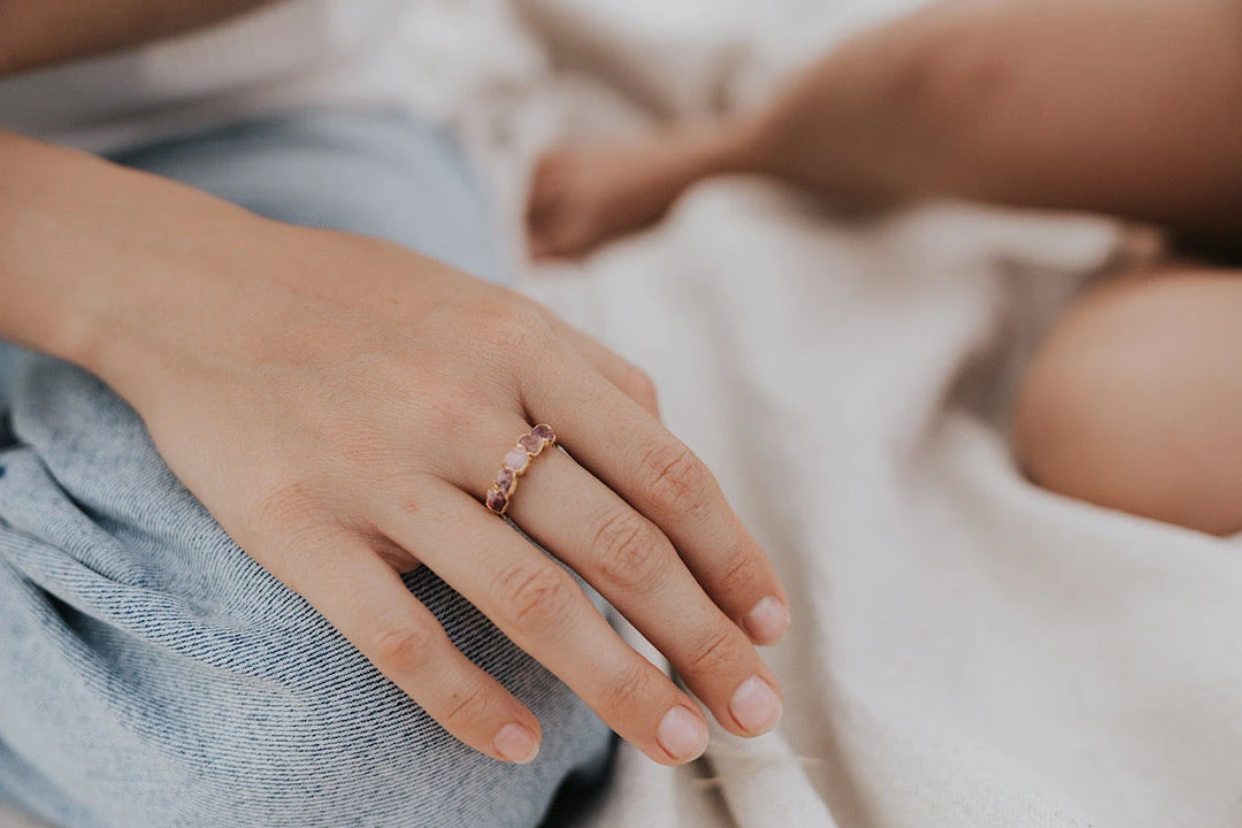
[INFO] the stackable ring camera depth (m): 0.26
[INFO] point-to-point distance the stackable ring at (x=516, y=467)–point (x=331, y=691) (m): 0.06
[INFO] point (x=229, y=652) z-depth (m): 0.27
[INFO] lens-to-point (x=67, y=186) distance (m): 0.31
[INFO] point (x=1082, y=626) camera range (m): 0.31
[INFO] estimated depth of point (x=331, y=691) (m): 0.26
